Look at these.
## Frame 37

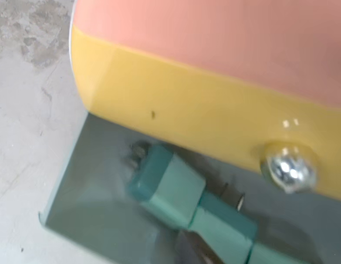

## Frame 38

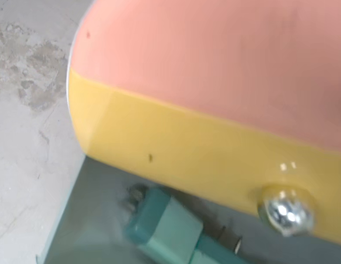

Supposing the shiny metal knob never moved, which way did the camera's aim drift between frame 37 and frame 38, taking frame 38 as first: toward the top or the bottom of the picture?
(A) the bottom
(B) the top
A

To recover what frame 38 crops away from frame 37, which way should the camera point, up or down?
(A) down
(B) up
A

